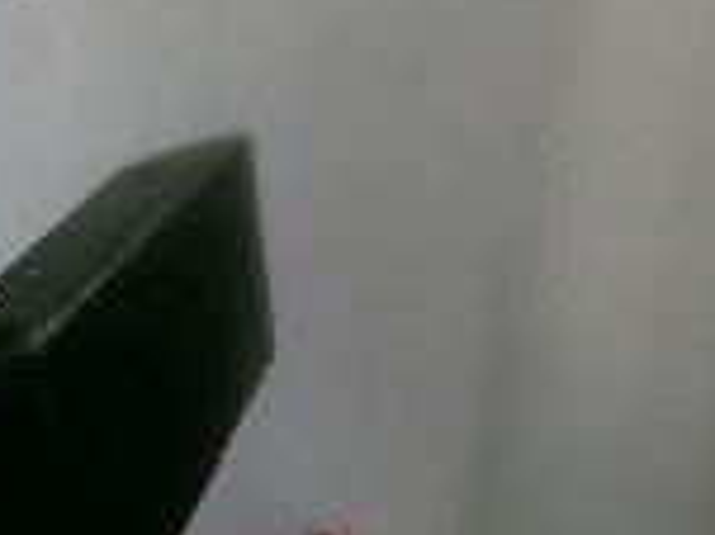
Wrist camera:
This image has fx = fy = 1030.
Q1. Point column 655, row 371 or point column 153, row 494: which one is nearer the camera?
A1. point column 153, row 494

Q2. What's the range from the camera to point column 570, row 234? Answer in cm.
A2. 16.0

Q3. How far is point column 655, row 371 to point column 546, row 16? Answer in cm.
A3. 5.9

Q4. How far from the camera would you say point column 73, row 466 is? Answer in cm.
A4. 7.7

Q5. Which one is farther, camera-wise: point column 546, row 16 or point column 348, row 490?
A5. point column 348, row 490

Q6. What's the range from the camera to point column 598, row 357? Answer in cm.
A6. 16.4

